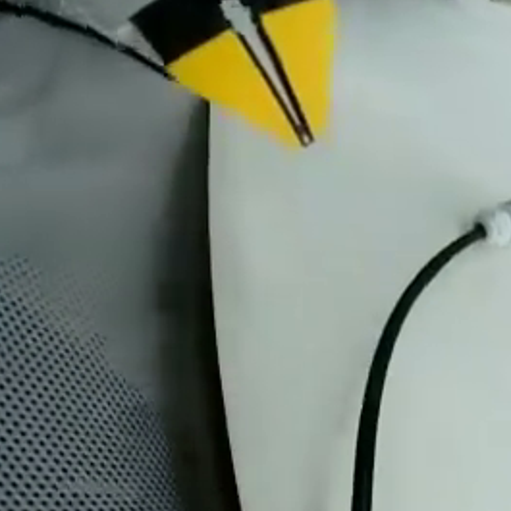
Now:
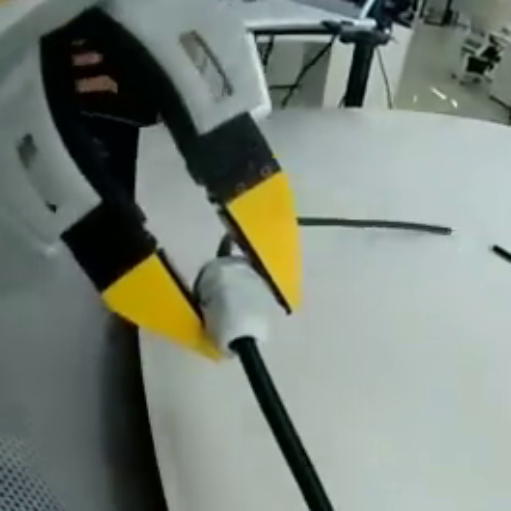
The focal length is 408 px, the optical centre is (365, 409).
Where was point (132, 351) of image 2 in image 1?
[196, 189]
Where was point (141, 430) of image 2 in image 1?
[197, 266]
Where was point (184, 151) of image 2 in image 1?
moved
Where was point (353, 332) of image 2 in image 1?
[449, 185]
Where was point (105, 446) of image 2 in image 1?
[153, 279]
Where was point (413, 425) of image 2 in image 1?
[509, 288]
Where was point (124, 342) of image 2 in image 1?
[189, 179]
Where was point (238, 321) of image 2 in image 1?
moved
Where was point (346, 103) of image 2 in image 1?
out of view
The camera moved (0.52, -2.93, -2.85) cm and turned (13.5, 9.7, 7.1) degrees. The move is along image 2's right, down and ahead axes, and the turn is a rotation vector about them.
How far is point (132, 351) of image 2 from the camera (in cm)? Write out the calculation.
Same point in image 1: (196, 189)
Lens distortion: too large to triangulate
Depth by eye ≈ 23.0 cm
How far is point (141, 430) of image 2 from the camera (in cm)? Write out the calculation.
Same point in image 1: (197, 266)
Lens distortion: too large to triangulate
Depth by eye ≈ 21.0 cm
